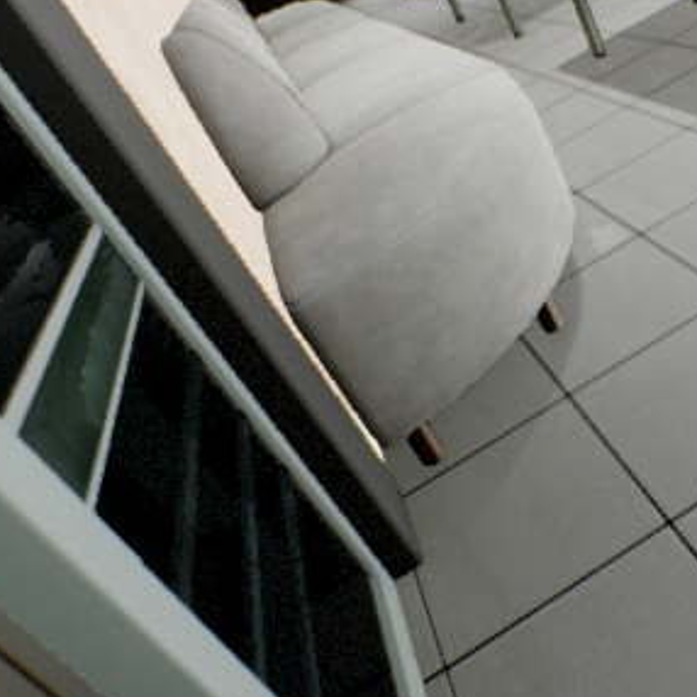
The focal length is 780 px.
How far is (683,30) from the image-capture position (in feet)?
11.5

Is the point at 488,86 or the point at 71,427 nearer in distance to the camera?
the point at 71,427

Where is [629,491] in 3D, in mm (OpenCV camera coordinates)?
(586, 295, 1569)

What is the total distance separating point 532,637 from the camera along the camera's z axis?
1.45 m

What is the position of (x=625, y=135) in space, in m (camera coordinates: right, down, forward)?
(1.11, -0.85, 2.91)

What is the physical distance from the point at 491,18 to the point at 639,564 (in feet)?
17.5

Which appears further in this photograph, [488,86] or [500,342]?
[488,86]

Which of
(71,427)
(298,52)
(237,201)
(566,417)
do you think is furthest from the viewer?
(298,52)

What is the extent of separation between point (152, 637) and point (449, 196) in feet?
4.00

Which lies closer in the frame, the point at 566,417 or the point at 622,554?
the point at 622,554

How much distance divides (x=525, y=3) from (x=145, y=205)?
17.2 feet

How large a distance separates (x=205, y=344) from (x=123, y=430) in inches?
16.5

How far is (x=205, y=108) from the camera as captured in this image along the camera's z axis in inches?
83.3

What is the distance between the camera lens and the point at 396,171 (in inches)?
73.1

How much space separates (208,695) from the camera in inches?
31.9

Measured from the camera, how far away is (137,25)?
2.37m

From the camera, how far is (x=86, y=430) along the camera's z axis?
90 centimetres

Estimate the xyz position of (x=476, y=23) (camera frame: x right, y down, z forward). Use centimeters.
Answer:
(101, -259, 590)

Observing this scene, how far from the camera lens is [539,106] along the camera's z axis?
3.67 metres

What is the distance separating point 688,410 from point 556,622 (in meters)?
0.55

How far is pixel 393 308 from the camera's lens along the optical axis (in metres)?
1.73

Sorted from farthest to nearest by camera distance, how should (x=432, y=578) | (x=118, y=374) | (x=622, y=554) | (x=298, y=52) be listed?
(x=298, y=52)
(x=432, y=578)
(x=622, y=554)
(x=118, y=374)

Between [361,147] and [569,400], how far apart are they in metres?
0.89
